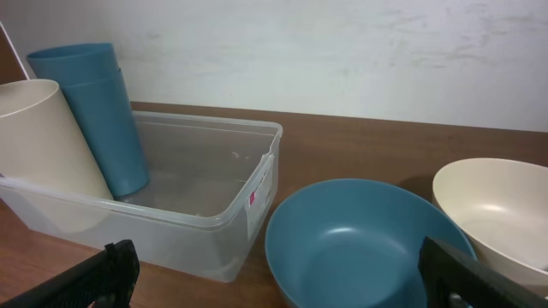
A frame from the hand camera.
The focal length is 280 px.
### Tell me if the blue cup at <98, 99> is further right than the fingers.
no

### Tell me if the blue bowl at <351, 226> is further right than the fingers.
yes

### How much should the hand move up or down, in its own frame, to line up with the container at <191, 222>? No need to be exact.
The gripper's vertical error to the container at <191, 222>, expressed in its own frame, is 0.07 meters down.

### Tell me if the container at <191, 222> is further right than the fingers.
no

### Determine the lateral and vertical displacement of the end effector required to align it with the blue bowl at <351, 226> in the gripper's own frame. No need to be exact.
It's 0.09 meters to the right and 0.13 meters down.

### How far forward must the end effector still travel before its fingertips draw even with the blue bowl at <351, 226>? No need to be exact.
It's 0.18 meters.

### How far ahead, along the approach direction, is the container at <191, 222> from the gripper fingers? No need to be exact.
Approx. 0.11 meters.

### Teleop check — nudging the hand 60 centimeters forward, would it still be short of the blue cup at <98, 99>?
no

